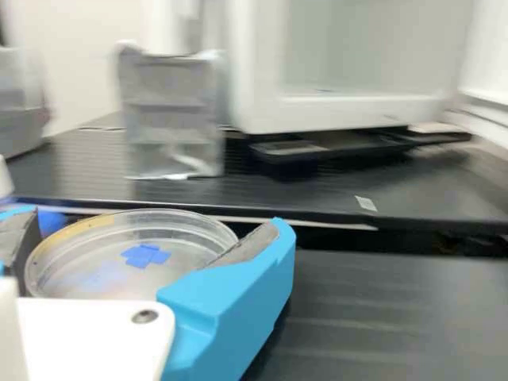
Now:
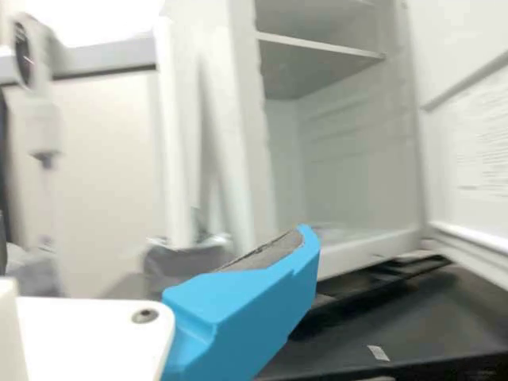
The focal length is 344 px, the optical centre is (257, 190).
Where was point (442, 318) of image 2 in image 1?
[443, 185]
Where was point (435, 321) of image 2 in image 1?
[434, 187]
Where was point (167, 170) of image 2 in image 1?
out of view
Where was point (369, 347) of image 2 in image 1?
[357, 197]
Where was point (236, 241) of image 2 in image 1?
[233, 67]
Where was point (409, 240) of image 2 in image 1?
[431, 108]
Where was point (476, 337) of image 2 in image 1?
[476, 206]
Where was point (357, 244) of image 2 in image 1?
[372, 98]
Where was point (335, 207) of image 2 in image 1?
[357, 65]
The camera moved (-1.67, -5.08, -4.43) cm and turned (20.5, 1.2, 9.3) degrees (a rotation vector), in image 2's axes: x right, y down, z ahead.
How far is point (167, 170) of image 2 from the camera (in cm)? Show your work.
Same point in image 1: out of view, so can't triangulate
Estimated depth ≈ 37.2 cm
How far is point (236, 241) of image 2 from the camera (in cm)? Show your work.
Same point in image 1: (233, 67)
Lens distortion: small
With the camera's turn undone = (233, 67) rotated by (-20.5, -1.2, -9.3) degrees = (218, 200)
Shift in y = 200 − 241 = -41 px
Pixels from centre = 200 − 190 = 10 px
Depth = (focal length × move down − pixels from centre × move ahead) ÷ shift = (344 × (-5.08) − 10 × (-4.43)) ÷ (-41) = (-1747.52 − (-44.3)) ÷ (-41) = -1703.22 ÷ (-41) = 41.5 cm
